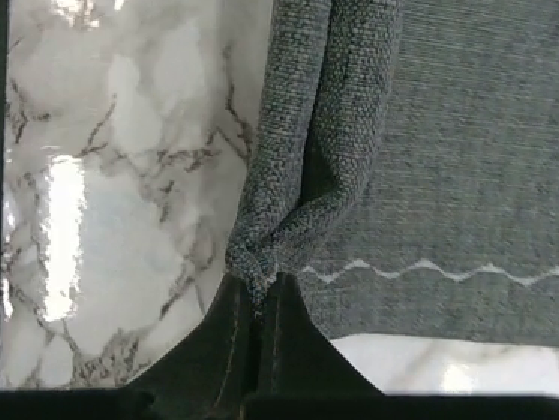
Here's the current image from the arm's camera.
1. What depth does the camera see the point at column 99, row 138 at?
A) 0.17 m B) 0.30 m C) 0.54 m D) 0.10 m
A)
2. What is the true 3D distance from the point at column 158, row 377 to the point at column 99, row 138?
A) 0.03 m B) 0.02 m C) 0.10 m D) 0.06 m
C)
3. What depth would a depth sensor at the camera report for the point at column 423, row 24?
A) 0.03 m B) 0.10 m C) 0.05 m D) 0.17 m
D)
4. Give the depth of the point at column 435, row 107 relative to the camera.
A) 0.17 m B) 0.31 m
A)
